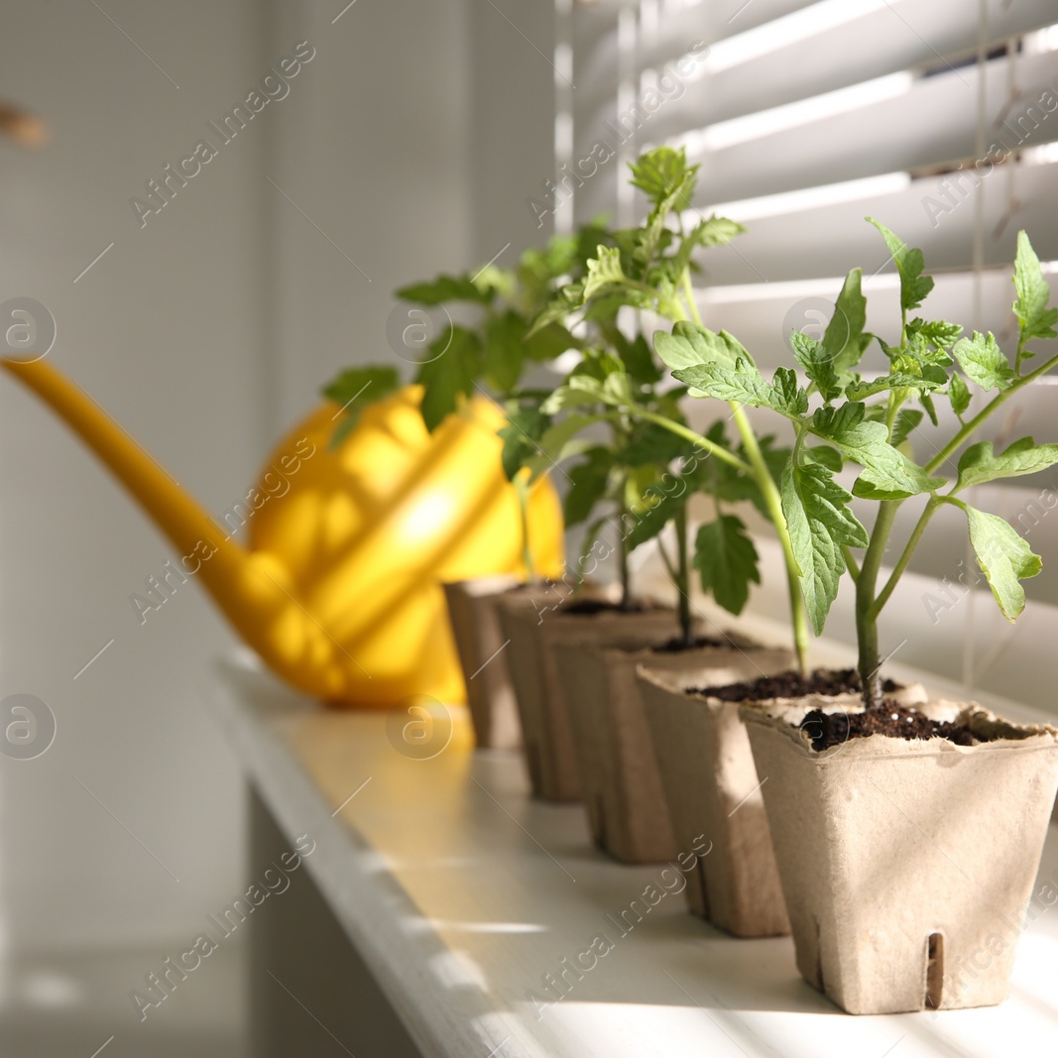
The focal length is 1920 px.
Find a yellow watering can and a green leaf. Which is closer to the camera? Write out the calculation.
Yellow watering can: pixel (344, 538), depth ≈ 90.7 cm
Green leaf: pixel (818, 533), depth ≈ 51.0 cm
Comparison: 51.0 < 90.7
Closer to the camera: green leaf
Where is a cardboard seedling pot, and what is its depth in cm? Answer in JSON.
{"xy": [908, 856], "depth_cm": 53.0}
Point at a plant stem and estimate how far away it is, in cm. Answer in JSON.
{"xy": [781, 533], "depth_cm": 62.2}
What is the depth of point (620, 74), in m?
1.033
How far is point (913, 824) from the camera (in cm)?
52.9
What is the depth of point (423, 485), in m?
0.917
